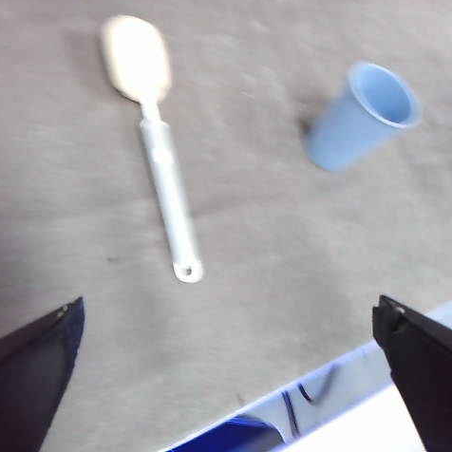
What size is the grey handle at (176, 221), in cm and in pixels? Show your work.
True size ≈ 16.3 cm
Opposite edges: (153, 120), (191, 282)
Apparent size = √((191 - 153)² + (282 - 120)²) = 166 px
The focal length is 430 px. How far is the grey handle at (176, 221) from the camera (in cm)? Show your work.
Depth = focal length × true size / apparent size = 430 × 16.3 / 166 = 42.2 cm
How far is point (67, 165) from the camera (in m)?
0.38
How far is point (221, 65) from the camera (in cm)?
51.2
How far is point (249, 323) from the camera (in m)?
0.39
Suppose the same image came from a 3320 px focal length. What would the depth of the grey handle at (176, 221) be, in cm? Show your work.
Depth = focal length × true size / apparent size = 3320 × 16.3 / 166 = 326.0 cm
